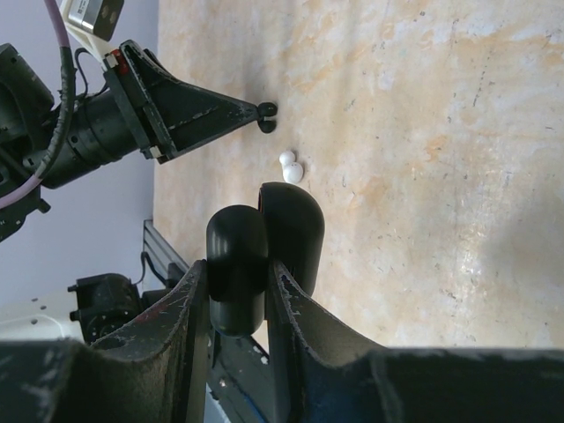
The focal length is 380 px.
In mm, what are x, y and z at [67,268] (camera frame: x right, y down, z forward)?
(-422, 112, 713)

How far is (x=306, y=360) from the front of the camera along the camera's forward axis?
6.2 centimetres

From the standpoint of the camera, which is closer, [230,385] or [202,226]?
[230,385]

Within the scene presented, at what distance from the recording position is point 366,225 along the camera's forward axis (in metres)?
0.249

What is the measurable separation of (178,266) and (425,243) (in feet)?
1.475

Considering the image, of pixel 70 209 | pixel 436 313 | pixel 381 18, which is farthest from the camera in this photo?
pixel 70 209

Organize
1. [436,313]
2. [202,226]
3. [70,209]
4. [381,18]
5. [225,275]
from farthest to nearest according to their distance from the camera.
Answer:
1. [70,209]
2. [202,226]
3. [381,18]
4. [436,313]
5. [225,275]

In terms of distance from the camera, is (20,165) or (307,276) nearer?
(307,276)

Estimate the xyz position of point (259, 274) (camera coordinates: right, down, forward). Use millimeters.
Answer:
(-8, 23, 136)

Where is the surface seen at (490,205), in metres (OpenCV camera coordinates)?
(0.096, -0.003, 0.183)

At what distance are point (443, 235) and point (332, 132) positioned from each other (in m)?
0.109

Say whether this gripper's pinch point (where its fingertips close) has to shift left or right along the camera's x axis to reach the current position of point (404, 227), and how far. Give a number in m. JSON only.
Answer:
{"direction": "right", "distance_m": 0.086}

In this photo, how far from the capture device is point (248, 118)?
1.084 feet

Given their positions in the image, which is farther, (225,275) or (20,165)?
(20,165)

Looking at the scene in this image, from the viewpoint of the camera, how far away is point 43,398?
30 millimetres

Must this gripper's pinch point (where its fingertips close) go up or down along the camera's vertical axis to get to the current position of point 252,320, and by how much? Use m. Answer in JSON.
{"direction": "down", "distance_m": 0.021}

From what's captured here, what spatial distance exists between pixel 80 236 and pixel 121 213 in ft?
0.289

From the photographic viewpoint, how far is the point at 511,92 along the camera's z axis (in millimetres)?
174

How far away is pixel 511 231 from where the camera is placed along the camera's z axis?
0.576 ft

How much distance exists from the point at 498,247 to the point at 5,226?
1.207 ft

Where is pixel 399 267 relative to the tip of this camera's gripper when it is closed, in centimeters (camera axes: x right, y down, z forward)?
(8.4, 1.1, 8.0)

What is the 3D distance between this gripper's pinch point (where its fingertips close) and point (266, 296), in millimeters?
16

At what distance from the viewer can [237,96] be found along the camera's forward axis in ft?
1.309

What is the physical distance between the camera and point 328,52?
27.4 centimetres

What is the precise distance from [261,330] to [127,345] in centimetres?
31.8

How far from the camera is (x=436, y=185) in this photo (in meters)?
0.206

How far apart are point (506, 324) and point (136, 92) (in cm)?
29.1
